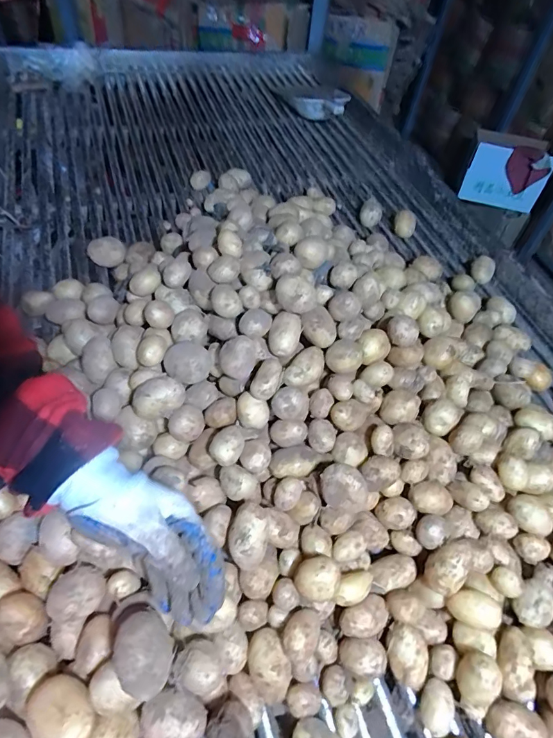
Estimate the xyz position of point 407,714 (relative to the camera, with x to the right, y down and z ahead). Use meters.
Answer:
(0.137, 0.362, 0.437)

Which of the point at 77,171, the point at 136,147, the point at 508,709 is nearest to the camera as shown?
the point at 508,709

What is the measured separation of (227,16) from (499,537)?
6.177 feet

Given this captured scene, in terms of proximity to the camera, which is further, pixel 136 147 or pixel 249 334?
pixel 136 147

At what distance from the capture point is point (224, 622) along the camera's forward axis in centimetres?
40.9

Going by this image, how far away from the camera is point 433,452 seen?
53.7cm

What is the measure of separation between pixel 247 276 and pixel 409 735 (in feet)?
1.817

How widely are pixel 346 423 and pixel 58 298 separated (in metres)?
0.503

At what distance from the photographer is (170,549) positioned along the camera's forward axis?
1.078 ft

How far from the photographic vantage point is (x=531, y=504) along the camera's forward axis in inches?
19.17

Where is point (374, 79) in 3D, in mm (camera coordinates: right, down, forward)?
(341, -1002, 1442)

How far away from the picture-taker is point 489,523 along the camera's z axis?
0.482 metres

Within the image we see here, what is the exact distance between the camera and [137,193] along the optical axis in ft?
3.068

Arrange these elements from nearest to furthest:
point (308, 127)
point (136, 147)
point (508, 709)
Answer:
point (508, 709)
point (136, 147)
point (308, 127)

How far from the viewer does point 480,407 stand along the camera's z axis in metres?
0.598

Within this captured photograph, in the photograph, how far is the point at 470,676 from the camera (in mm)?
406

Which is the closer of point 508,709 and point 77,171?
point 508,709

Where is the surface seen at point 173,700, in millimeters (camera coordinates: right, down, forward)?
(-91, 294, 370)

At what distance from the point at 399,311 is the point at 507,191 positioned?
1867 mm

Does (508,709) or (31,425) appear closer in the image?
(31,425)

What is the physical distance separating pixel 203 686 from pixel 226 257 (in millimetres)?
482

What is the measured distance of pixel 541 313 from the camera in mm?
763

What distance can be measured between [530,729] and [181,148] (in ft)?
4.060
